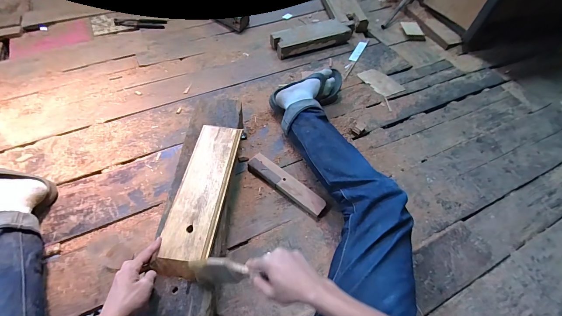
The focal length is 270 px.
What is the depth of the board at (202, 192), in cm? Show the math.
Edges: (224, 126), (174, 276)
True size ~ 35.9 cm
Size in pixels = sqrt((224 - 174)**2 + (276 - 126)**2) = 158 px
Depth = focal length * true size / size in pixels = 270 * 35.9 / 158 = 61.3 cm
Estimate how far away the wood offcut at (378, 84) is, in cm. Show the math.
Edges: (357, 74), (405, 89)
True size ~ 19.7 cm
Size in pixels = sqrt((405 - 357)**2 + (89 - 74)**2) = 50 px
Depth = focal length * true size / size in pixels = 270 * 19.7 / 50 = 106.4 cm
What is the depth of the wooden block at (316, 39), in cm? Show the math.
Edges: (272, 49), (350, 28)
True size ~ 34.2 cm
Size in pixels = sqrt((350 - 272)**2 + (49 - 28)**2) = 81 px
Depth = focal length * true size / size in pixels = 270 * 34.2 / 81 = 114.0 cm
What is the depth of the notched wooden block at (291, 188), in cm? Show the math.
Edges: (250, 158), (322, 211)
True size ~ 24.9 cm
Size in pixels = sqrt((322 - 250)**2 + (211 - 158)**2) = 89 px
Depth = focal length * true size / size in pixels = 270 * 24.9 / 89 = 75.5 cm
